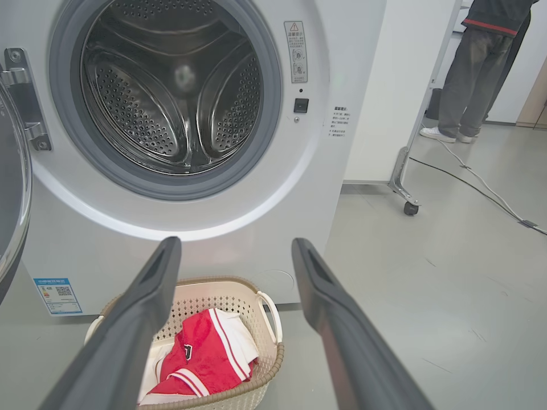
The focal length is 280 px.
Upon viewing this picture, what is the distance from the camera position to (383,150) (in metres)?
1.179

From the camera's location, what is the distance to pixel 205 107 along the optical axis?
27.69 inches

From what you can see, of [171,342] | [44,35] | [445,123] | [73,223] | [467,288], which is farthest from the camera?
[445,123]

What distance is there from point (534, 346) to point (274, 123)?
30.93 inches

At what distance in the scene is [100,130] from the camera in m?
0.431

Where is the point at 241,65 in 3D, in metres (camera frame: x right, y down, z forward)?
(-0.077, -0.335, 0.679)

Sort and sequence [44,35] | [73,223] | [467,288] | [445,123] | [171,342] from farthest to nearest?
[445,123]
[467,288]
[171,342]
[73,223]
[44,35]

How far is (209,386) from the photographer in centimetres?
39.0

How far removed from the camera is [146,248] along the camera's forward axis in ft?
1.527

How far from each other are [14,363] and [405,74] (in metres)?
1.324

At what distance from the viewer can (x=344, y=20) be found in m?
0.379

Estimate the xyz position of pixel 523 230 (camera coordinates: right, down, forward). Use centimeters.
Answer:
(97.4, 10.0, 116.2)

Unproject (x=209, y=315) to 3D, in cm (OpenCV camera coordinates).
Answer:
(-11.7, 20.5, 49.8)

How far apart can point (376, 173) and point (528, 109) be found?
115.12 inches

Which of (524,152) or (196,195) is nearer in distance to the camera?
(196,195)

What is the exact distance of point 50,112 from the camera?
352 mm

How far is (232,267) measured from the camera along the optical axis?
535 millimetres

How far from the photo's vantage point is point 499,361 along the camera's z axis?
612 millimetres

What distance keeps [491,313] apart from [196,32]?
98.7 cm

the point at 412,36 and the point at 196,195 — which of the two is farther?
the point at 412,36

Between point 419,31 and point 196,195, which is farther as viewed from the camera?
point 419,31

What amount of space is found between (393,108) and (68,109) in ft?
3.443

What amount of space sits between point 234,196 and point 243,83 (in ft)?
1.204
